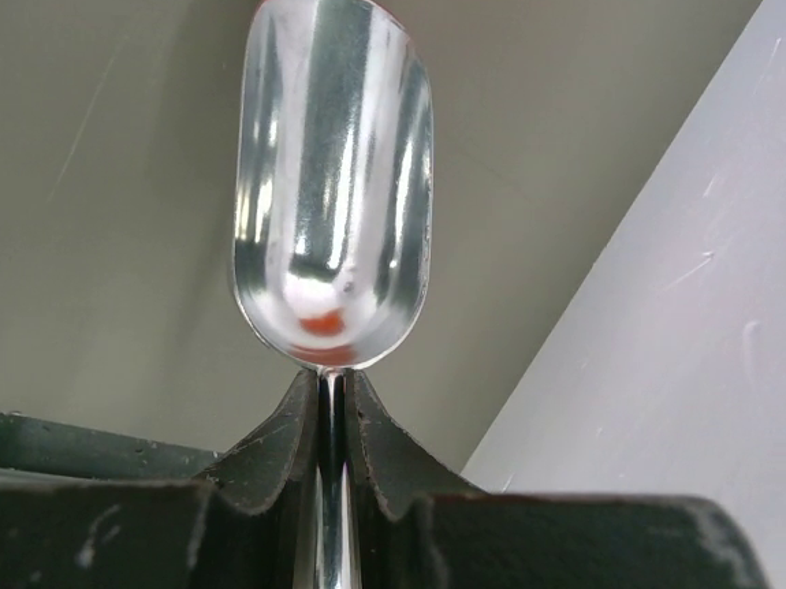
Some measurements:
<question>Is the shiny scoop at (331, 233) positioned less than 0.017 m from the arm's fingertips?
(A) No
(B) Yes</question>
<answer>A</answer>
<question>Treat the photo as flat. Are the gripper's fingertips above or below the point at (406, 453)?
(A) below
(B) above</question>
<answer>B</answer>
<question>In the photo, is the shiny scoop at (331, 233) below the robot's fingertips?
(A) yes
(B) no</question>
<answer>B</answer>
